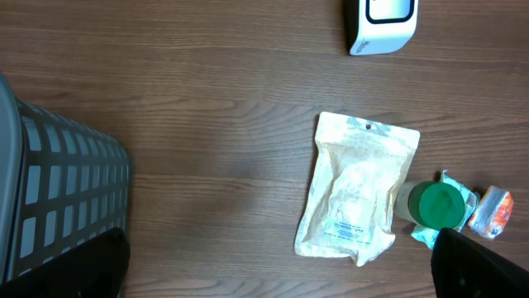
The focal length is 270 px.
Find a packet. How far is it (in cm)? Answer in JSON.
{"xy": [366, 148], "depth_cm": 41.9}
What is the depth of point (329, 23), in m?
0.447
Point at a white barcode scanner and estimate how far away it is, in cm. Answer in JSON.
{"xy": [381, 20], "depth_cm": 38.5}
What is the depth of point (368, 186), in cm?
41.1
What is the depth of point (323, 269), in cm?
43.1
